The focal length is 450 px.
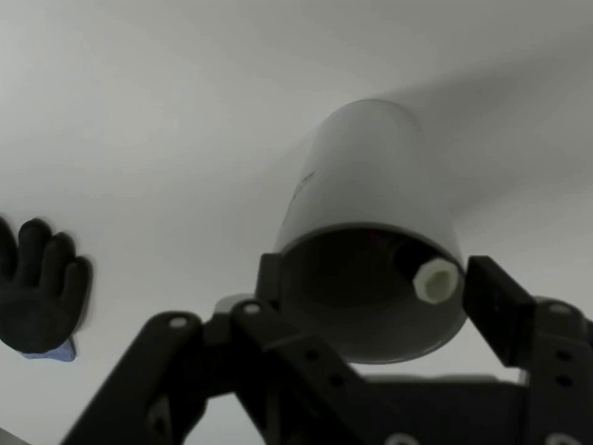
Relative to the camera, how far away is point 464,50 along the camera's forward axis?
0.810ft

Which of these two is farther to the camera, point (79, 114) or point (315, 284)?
point (79, 114)

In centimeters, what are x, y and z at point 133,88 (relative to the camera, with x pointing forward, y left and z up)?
(28.3, 10.2, 8.4)

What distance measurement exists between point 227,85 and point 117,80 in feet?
0.229

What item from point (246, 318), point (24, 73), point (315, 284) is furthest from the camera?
point (24, 73)

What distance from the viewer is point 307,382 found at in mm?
86

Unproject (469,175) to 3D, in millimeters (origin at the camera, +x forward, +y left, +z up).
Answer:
(294, -112, 31)

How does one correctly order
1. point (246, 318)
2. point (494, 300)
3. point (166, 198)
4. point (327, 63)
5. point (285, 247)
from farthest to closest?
1. point (166, 198)
2. point (327, 63)
3. point (285, 247)
4. point (494, 300)
5. point (246, 318)

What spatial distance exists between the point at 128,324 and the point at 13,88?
23.8 centimetres

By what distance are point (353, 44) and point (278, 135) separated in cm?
7.2

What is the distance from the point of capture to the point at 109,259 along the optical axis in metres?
0.385

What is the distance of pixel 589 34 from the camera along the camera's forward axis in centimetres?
23.5

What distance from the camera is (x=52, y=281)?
1.287 ft

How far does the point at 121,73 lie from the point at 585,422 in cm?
28.4

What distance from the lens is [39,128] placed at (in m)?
0.310

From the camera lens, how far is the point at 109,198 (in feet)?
1.122

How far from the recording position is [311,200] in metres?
0.188

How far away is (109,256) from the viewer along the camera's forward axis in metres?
0.382

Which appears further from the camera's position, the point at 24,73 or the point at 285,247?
the point at 24,73

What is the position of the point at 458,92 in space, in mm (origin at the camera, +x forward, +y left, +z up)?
(261, -93, 75)

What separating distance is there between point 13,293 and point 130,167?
0.188 meters

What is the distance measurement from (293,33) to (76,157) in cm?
17.9

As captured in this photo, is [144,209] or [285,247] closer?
[285,247]
